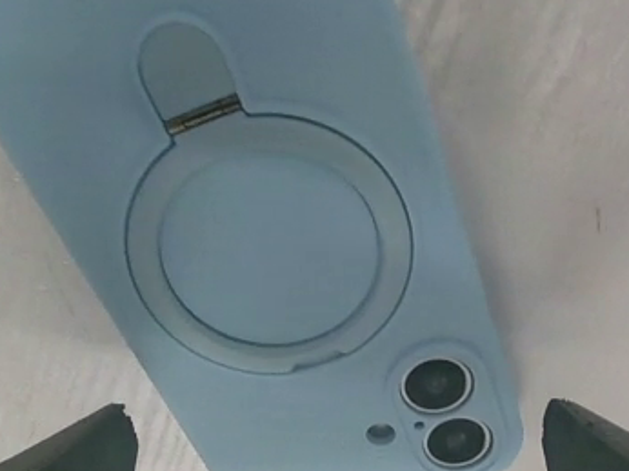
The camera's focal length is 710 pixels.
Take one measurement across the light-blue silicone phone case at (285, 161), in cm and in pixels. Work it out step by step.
Actual size ≈ 7.4 cm
Endpoints: (60, 234), (429, 116)
Size in pixels = √((429 − 60)² + (234 − 116)²) = 387 px
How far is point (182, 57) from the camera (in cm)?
12.2
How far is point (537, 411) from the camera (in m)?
0.18
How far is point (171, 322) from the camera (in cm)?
14.8
